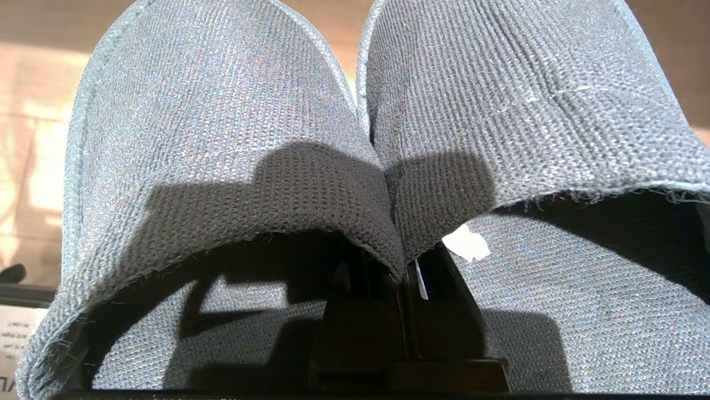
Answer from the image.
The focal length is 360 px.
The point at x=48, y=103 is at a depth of 60 cm.
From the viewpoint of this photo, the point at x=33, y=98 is 60 cm away.
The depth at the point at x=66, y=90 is 60 cm.
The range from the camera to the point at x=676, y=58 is 62 cm.
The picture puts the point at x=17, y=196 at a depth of 58 cm.
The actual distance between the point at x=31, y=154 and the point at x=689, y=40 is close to 115 cm.
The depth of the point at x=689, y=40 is 62 cm.
